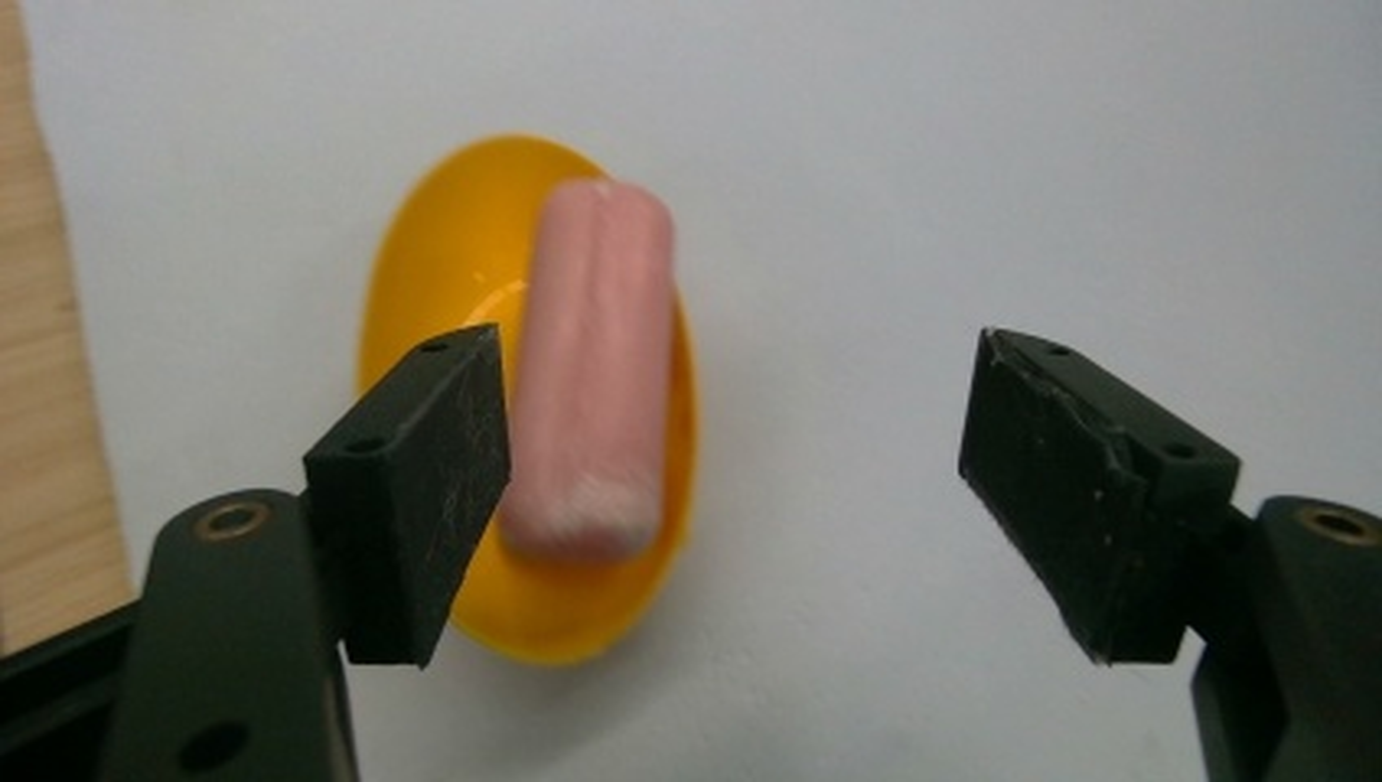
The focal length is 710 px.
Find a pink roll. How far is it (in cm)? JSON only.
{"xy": [588, 415], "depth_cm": 13.5}
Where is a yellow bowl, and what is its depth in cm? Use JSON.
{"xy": [545, 610], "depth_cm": 14.0}
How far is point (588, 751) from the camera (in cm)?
17.4
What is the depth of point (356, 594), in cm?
7.6
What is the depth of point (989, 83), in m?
0.289
